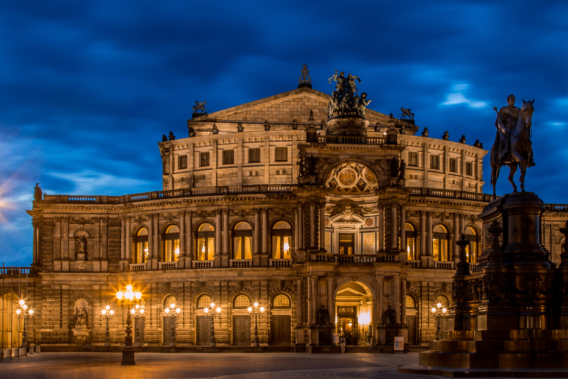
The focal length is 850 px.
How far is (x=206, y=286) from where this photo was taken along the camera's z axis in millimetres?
78328

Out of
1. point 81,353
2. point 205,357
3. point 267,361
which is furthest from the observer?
point 81,353

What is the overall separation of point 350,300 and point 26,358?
29.3m

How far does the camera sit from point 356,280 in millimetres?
70930

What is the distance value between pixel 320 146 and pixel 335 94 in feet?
22.4

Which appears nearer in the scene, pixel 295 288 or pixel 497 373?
pixel 497 373

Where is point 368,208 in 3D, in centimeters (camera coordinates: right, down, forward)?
(757, 169, 7599)

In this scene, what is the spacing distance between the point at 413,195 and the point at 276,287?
15156 mm

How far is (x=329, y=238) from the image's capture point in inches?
3086

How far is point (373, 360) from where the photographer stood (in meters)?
48.8

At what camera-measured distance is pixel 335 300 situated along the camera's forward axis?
72.6 m

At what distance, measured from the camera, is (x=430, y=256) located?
7789 cm

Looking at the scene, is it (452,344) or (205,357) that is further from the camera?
(205,357)

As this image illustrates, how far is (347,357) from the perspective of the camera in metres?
55.5

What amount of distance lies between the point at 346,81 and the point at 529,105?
160 ft

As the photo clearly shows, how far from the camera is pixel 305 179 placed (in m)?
71.7

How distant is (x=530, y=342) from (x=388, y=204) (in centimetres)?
4699

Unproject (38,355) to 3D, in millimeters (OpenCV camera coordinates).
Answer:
(-19013, 12872, 65912)

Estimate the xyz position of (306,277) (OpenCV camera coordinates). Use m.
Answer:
(1.95, 7.51, 72.57)

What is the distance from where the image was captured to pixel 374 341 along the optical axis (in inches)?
2745

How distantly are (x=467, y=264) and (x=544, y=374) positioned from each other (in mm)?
5484

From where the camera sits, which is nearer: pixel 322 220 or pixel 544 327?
pixel 544 327

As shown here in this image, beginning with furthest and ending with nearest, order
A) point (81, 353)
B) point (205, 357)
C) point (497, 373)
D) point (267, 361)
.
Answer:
point (81, 353), point (205, 357), point (267, 361), point (497, 373)
